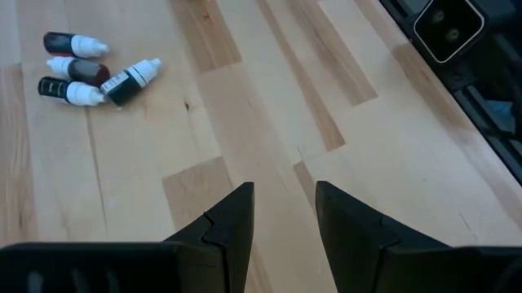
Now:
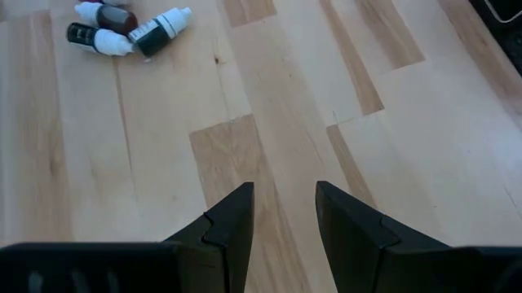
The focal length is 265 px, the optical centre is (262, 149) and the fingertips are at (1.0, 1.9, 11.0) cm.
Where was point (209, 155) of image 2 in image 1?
[181, 199]
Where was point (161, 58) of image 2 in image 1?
[133, 106]
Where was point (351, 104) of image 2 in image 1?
[314, 141]
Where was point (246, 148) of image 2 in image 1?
[218, 189]
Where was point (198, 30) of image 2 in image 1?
[168, 78]
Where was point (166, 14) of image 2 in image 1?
[137, 65]
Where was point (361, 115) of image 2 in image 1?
[325, 151]
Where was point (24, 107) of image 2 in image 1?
out of view
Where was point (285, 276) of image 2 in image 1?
out of view
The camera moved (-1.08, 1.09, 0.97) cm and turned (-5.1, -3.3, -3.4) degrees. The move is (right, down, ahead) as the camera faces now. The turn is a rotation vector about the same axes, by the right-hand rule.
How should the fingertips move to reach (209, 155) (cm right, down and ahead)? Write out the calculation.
Match in image 1: (181, 199)
Lens distortion: small
Corrected for the turn = (181, 199) rotated by (5.1, 3.3, 3.4) degrees = (196, 170)
Parallax in y = 170 - 155 = 15 px
Pixels from centre = 170 - 149 = 21 px
Depth = (focal length * move down - pixels from centre * move ahead) / parallax = (265 * 1.09 - 21 * 0.97) / 15 = (288.85 - 20.37) / 15 = 268.48 / 15 = 17.9 cm
Right of the camera = (x - centre x) * depth / focal length = (209 - 262) * 17.9 / 265 = -3.6 cm
Down from the camera = (y - centre y) * depth / focal length = (155 - 149) * 17.9 / 265 = 0.4 cm
From the fingertips = (right, down, depth) - fingertips = (-3.6, 0.4, 17.9) - (1.0, 1.9, 11.0) = (-4.6, -1.5, 6.9) cm
Is that point where the fingertips would close? no
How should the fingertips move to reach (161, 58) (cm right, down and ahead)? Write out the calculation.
Match in image 1: (133, 106)
Lens distortion: small
Corrected for the turn = (133, 106) rotated by (5.1, 3.3, 3.4) degrees = (152, 76)
Parallax in y = 76 - 58 = 18 px
Pixels from centre = 76 - 149 = -73 px
Depth = (focal length * move down - pixels from centre * move ahead) / parallax = (265 * 1.09 - (-73) * 0.97) / 18 = (288.85 - (-70.81)) / 18 = 359.66 / 18 = 20.0 cm
Right of the camera = (x - centre x) * depth / focal length = (161 - 262) * 20.0 / 265 = -7.6 cm
Down from the camera = (y - centre y) * depth / focal length = (58 - 149) * 20.0 / 265 = -6.9 cm
From the fingertips = (right, down, depth) - fingertips = (-7.6, -6.9, 20.0) - (1.0, 1.9, 11.0) = (-8.6, -8.8, 9.0) cm
Is that point where the fingertips would close? no
